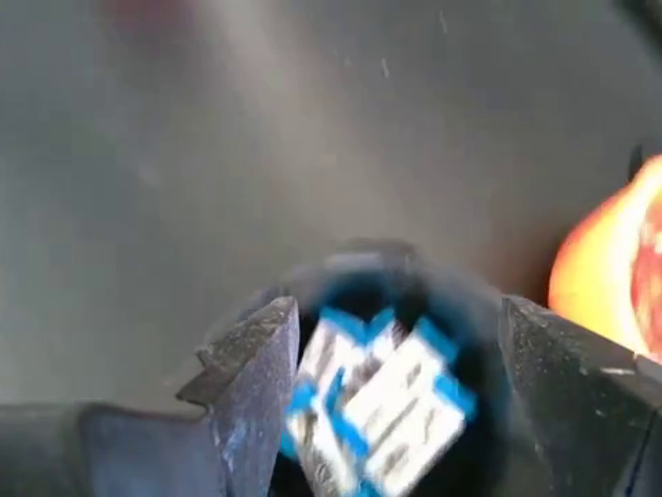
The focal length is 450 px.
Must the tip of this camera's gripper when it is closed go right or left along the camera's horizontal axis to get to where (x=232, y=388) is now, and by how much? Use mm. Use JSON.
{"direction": "left", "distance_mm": 31}

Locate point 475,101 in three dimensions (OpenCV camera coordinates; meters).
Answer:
(0.117, -0.119, 0.355)

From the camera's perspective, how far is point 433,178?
1.135 feet

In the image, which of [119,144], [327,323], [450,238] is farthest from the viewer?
[119,144]

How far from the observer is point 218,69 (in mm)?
377

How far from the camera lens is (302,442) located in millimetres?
285

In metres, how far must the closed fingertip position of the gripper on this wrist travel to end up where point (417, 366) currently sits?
0.200

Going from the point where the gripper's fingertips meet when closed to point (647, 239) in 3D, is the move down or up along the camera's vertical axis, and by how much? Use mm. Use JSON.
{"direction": "up", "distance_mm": 24}

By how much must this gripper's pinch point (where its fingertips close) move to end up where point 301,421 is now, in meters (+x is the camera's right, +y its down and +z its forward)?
(-0.035, 0.093, 0.179)

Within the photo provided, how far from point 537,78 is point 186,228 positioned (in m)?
0.307

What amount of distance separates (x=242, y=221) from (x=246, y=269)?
0.125ft

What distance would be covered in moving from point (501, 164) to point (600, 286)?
0.150 meters

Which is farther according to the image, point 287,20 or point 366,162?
point 287,20

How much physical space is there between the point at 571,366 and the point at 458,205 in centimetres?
27.8

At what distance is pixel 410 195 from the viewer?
0.345 metres

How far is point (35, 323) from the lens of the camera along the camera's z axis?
0.348m

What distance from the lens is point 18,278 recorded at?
35.5 centimetres

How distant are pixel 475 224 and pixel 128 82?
30.7cm

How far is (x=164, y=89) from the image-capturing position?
377 mm

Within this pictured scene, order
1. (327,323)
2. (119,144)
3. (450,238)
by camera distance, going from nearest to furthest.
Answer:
(327,323) < (450,238) < (119,144)

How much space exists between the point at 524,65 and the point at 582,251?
0.183 metres

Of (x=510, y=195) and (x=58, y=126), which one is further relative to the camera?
(x=58, y=126)

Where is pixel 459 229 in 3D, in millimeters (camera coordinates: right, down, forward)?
(99, -14, 337)

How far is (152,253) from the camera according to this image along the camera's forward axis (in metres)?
0.351

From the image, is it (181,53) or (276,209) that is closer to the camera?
(276,209)

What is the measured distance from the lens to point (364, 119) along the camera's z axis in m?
0.359

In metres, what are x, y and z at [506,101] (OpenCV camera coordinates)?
(0.143, -0.119, 0.353)
